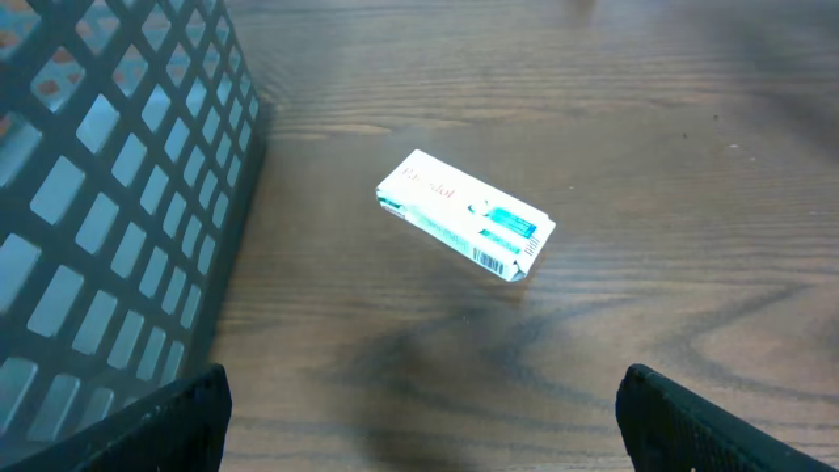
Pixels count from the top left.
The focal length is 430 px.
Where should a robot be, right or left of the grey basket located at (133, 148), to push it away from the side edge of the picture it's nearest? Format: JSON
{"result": "left"}
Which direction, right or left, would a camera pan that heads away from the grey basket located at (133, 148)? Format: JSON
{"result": "right"}
